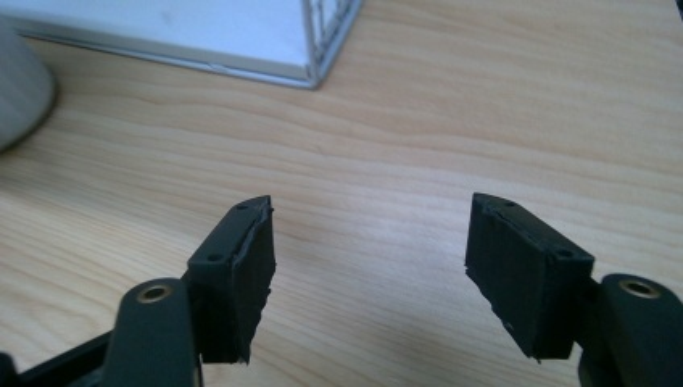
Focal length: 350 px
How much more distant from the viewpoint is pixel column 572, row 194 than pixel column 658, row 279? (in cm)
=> 2.1 centimeters
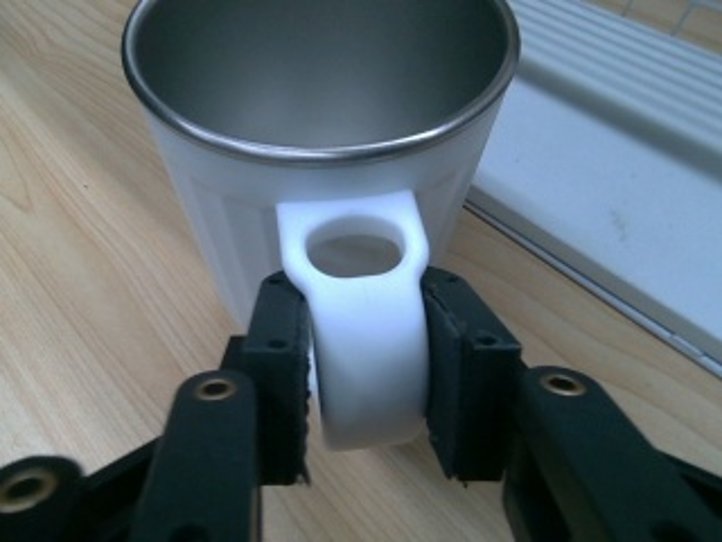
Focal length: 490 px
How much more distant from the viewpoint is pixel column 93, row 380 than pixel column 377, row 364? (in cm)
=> 8.4 centimeters
